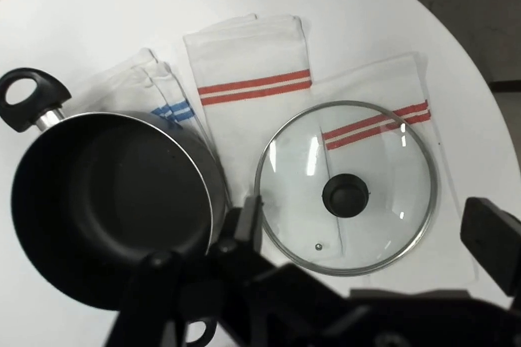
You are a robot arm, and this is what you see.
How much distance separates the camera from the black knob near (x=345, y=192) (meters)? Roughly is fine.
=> 0.47m
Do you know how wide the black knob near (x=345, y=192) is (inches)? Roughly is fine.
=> 2in
